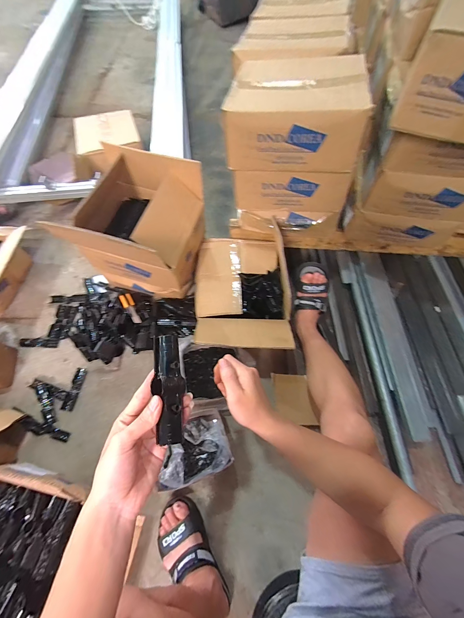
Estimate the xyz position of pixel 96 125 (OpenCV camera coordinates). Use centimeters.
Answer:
(-63.9, -86.2, 121.2)

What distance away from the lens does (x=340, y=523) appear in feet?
1.475

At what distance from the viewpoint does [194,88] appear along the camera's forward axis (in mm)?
1590

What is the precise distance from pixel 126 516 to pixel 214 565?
0.476 m

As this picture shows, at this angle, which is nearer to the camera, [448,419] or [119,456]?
[119,456]

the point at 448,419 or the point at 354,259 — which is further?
the point at 354,259

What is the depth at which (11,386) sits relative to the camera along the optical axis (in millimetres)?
815

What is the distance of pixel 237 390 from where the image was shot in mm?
398

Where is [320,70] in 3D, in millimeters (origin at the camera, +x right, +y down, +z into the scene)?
(217, -583, 629)

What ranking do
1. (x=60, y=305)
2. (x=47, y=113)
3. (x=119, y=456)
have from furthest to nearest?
1. (x=47, y=113)
2. (x=60, y=305)
3. (x=119, y=456)

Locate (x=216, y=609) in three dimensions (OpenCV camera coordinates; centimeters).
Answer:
(-3.2, 60.3, 51.6)

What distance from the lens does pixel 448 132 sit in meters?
0.534

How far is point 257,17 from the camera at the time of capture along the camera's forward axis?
0.862 m

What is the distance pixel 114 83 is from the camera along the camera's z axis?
1.639 m

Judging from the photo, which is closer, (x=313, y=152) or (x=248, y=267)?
(x=313, y=152)

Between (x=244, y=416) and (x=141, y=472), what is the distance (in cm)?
15.9

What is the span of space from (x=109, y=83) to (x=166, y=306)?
170.9cm

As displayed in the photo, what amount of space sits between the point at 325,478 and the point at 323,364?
0.943ft

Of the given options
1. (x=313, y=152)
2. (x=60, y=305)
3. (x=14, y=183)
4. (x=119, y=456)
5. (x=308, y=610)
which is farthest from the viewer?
(x=14, y=183)

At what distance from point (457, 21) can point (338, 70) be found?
0.248 metres

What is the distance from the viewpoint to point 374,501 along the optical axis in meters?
0.368

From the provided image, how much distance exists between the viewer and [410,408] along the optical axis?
72.2 centimetres

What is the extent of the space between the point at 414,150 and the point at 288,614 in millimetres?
969
